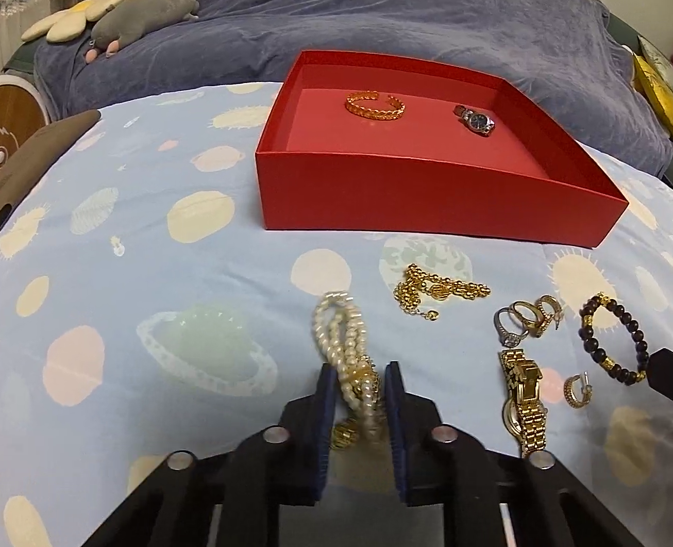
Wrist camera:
### Under 220 mm from the camera, the spot at [282, 341]? (yes/no)
Yes

### Who's farther from the camera here, the spot at [559, 211] or the spot at [609, 456]?
It would be the spot at [559, 211].

### please estimate depth for the spot at [506, 475]
I need it in mm. A rough figure will do.
Looks like 59 mm.

### Say the depth of the spot at [481, 191]. I need it in mm. A rough figure will do.
It's roughly 152 mm from the lens.

### Quick one: depth of the spot at [270, 237] in mm? A rough figure will do.
171 mm or so.

### Estimate the camera's range to the spot at [282, 255]. I need it in mm. A rough figure will do.
Looks like 164 mm.

